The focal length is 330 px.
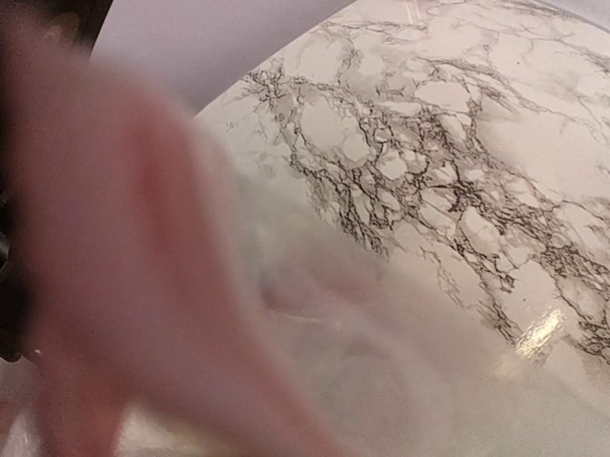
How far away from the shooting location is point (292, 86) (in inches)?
14.87

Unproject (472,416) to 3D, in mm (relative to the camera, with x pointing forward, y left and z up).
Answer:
(155, -105, -115)

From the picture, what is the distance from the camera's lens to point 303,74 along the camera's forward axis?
1.247ft

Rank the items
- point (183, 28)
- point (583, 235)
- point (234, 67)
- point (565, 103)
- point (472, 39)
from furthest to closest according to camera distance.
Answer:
point (234, 67) > point (183, 28) > point (472, 39) > point (565, 103) > point (583, 235)

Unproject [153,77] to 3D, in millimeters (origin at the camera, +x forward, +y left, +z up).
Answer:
(436, 221, 228)

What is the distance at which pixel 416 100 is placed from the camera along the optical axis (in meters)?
0.29

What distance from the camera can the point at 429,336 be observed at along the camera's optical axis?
0.19 meters

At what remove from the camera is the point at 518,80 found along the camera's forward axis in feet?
0.81

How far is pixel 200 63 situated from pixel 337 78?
246 millimetres

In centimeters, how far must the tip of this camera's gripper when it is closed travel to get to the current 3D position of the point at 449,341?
13.1

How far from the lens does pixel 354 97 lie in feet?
1.06

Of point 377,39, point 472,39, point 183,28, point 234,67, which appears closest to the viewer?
point 472,39

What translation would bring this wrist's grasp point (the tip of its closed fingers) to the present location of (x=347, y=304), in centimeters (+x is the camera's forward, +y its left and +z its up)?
(13.2, -3.3, -0.4)

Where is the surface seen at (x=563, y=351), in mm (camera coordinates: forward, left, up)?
(146, -164, -77)

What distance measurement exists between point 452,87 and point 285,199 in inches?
7.74

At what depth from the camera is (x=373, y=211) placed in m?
0.25

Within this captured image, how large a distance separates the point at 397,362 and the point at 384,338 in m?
0.02

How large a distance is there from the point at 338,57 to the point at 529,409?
0.40m

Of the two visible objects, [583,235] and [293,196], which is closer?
[583,235]

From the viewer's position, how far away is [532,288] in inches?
6.81

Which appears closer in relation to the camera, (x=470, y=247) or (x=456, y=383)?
(x=456, y=383)

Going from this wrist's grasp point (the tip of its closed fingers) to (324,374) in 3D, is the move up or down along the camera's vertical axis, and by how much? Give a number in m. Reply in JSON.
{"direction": "down", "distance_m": 0.050}

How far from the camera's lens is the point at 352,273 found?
23.5 cm

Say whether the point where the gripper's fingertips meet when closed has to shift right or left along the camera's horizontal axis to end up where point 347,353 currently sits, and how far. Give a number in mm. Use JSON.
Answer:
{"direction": "right", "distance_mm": 31}

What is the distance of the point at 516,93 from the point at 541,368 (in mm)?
235

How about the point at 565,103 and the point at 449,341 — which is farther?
the point at 565,103

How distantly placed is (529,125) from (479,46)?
12.8cm
